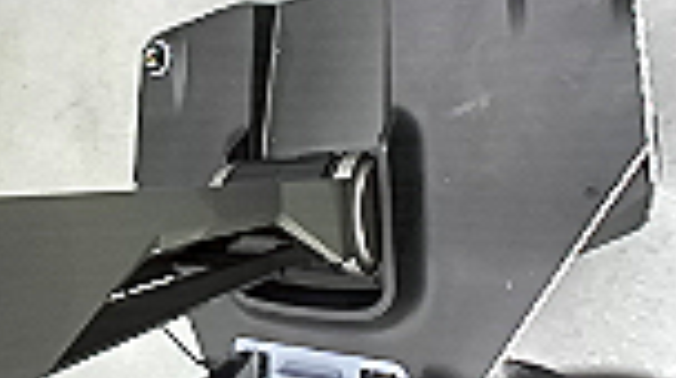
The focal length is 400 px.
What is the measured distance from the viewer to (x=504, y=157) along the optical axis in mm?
387

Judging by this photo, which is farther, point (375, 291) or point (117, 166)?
point (117, 166)

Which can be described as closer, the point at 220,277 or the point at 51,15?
the point at 220,277

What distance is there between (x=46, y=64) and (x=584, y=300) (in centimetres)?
145.8

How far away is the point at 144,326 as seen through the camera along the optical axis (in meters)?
0.199

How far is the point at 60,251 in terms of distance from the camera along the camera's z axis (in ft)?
0.512

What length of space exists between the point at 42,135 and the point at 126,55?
0.435 metres

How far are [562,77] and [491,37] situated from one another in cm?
7.7

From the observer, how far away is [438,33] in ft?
1.388

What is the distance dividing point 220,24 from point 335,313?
17.08 inches

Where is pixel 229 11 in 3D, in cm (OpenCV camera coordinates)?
(-15.6, -25.6, 56.6)

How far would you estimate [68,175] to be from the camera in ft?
3.762

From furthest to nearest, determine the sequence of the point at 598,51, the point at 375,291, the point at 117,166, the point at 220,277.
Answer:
1. the point at 117,166
2. the point at 375,291
3. the point at 598,51
4. the point at 220,277

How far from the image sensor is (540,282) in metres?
0.367

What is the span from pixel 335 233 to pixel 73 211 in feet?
0.706

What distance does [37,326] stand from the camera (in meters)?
0.153

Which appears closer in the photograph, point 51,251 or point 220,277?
point 51,251

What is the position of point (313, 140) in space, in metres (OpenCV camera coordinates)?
(-0.032, -0.064, 0.519)

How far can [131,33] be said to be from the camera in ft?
3.298

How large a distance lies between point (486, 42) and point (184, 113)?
0.423 m

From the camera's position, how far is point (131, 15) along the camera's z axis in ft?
3.286

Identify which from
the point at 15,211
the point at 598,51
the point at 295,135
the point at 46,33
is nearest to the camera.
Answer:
the point at 15,211

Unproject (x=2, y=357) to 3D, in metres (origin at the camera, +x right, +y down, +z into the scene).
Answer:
(-0.121, 0.061, 0.141)
